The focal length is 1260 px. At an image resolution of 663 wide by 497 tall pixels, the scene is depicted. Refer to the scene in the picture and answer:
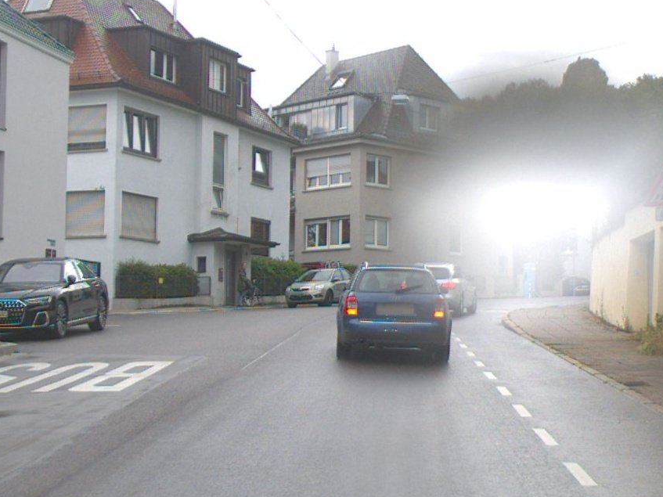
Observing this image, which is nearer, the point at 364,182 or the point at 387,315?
the point at 387,315

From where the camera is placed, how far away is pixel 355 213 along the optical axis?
209 feet

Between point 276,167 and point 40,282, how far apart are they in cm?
3264

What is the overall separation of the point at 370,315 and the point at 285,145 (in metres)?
40.4

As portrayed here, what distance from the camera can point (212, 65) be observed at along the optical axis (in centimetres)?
5220

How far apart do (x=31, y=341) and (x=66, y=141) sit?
1632cm

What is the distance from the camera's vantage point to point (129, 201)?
155ft

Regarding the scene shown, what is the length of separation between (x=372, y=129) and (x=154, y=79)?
60.9ft

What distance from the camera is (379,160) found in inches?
2545

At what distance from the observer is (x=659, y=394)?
1482 cm

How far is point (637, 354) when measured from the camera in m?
20.5

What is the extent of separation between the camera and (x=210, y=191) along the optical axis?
51.6 m

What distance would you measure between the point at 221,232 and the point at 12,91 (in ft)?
54.1

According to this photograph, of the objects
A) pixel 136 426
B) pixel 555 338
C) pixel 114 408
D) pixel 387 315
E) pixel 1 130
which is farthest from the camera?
pixel 1 130

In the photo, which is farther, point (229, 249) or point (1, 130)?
point (229, 249)

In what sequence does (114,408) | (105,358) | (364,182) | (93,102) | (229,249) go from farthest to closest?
(364,182) → (229,249) → (93,102) → (105,358) → (114,408)

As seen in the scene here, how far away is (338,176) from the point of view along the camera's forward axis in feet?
226

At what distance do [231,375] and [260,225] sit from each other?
39.9m

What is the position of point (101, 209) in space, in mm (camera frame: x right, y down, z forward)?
(-8380, -1365, 46802)

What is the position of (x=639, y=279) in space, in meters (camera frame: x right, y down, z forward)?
(6.87, 0.68, 27.89)

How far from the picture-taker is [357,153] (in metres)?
63.9

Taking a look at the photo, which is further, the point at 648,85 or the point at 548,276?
the point at 548,276

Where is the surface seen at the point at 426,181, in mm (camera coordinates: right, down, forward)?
(5035, -3407, 66745)
